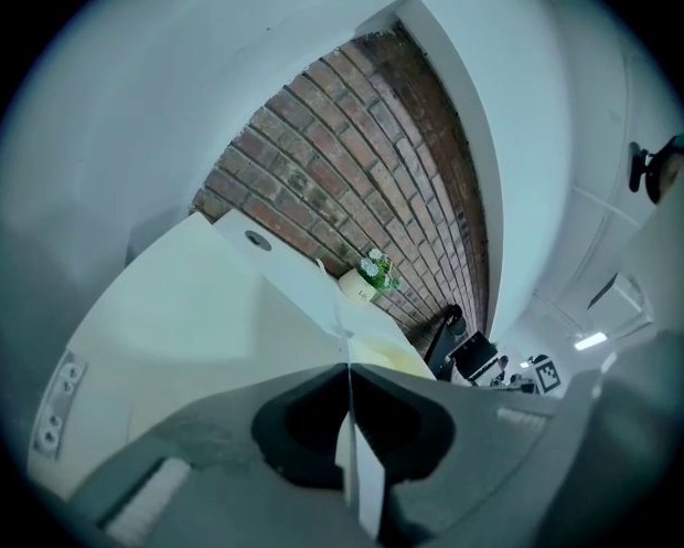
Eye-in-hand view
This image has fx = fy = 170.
(1) camera-to-spot at pixel (378,170) minus camera-to-spot at pixel (239,171)? I need it in cm. No need to be exact.
Solution: 10
(2) Could you check if the spot at pixel (446,272) is closer to the camera than 30 cm? True or false?
Solution: false
(3) Under 80 cm from the camera, the spot at pixel (433,185)? True or false?
Solution: true
(4) The spot at pixel (383,176) is how far from the camera? I need it in cm. No need to be exact.
Solution: 44
(5) dist the spot at pixel (451,149) to the spot at pixel (383,176)? I need it in cm. No need to be exact.
Solution: 30
(6) Quick check: how far is the spot at pixel (378,170) from the spot at pixel (446,272)? I need it in cm. No need to be exact.
Solution: 64
(7) So is the spot at pixel (340,282) further from the camera than 20 cm, would you say? True or false?
Solution: true
(8) In the actual world, the spot at pixel (340,282) is how far from the spot at pixel (433,185)? I need it in cm. No need to be exact.
Solution: 47
